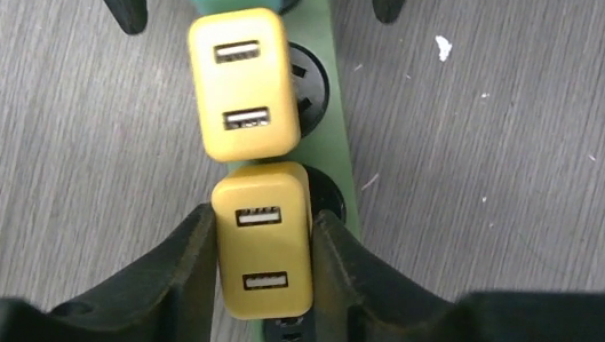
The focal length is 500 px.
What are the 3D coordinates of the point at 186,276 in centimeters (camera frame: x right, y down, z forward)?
(-2.2, 2.0, 9.5)

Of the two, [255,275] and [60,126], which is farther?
[60,126]

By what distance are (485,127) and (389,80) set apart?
4.6 cm

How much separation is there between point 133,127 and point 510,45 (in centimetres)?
16.3

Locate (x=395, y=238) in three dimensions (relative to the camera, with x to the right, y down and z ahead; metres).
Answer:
(0.039, 0.029, 0.216)

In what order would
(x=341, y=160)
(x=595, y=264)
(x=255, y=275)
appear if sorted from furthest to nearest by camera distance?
(x=595, y=264) → (x=341, y=160) → (x=255, y=275)

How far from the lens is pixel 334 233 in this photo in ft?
0.390

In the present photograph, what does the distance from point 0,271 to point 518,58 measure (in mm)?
238

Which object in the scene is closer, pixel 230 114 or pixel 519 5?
pixel 230 114

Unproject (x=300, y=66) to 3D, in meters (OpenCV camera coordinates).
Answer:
(-0.001, -0.037, 0.174)

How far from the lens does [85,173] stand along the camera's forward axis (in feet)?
0.662

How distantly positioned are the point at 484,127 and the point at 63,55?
0.180 metres

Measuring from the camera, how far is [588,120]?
220 millimetres

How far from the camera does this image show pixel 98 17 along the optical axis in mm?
197

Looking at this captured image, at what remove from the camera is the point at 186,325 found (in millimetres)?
97

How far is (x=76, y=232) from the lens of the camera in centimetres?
20.4

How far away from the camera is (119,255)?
20.6 centimetres

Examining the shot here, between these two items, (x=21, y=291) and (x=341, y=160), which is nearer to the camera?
(x=341, y=160)

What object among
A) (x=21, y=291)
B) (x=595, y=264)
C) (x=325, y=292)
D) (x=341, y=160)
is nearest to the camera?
(x=325, y=292)

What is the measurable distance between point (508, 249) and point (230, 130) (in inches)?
5.86

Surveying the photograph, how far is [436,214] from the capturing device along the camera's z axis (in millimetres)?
217

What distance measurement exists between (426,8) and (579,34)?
68 millimetres

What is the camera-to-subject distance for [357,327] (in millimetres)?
71
